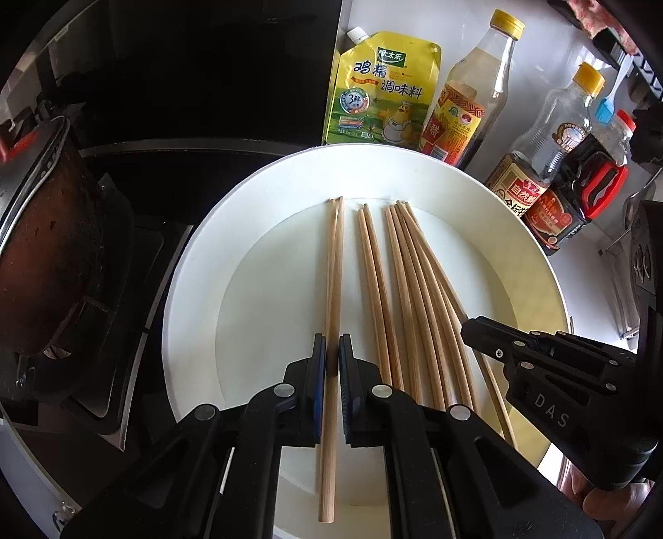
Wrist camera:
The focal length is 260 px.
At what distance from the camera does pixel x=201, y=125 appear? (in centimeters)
Pixel x=201, y=125 sits about 26.3 cm away.
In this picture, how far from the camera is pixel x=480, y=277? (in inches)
Estimated at 8.4 in.
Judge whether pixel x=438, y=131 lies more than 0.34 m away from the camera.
No
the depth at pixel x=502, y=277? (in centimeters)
Estimated at 21.3 cm.
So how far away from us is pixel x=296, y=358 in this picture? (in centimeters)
Pixel x=296, y=358 sits about 16.3 cm away.
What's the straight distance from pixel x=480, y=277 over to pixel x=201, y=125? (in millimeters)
Somewhere around 380 mm.
